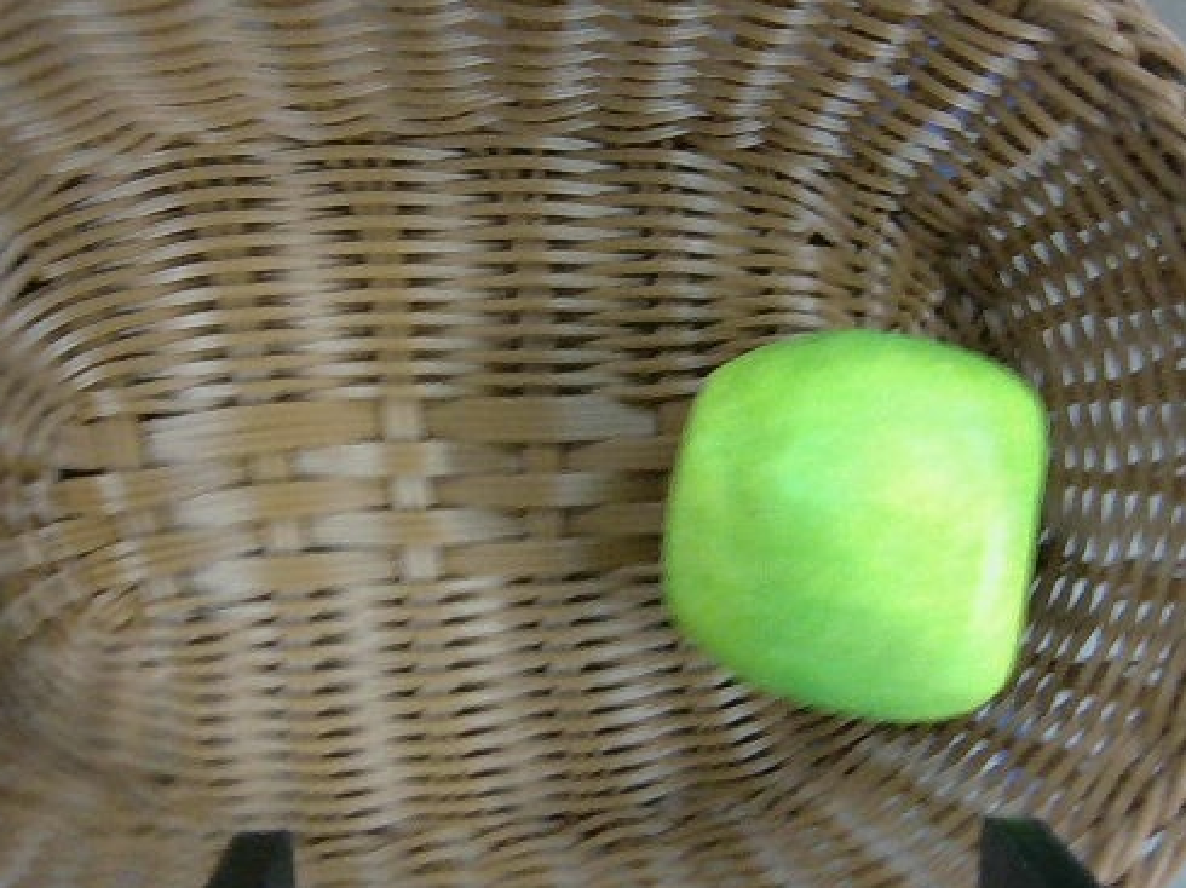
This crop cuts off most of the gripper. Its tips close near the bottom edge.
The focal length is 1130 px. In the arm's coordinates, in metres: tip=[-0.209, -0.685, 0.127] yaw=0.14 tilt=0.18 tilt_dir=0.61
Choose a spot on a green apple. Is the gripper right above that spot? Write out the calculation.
Green apple: pixel (858, 499)
Where the gripper would land: (521, 670)
Offset right in the picture ≈ 0.055 m
Offset up in the picture ≈ 0.045 m
Picture right, in the arm's axes = (cos(yaw), sin(yaw)) = (cos(0.14), sin(0.14)) = (0.990, 0.140)
Picture up, in the arm's axes = (-sin(yaw), cos(yaw)) = (-0.140, 0.990)
Move = offset right · picture right + offset up · picture up = 0.055 · (0.990, 0.140) + 0.045 · (-0.140, 0.990) = (0.048, 0.052) m
New position = tip + move = (-0.209, -0.685) + (0.048, 0.052) = (-0.161, -0.633) m
Distance to move = √(0.048² + 0.052²) = 0.071 m
Lined up (within 0.02 m)? 0.071 ≥ 0.02, so no
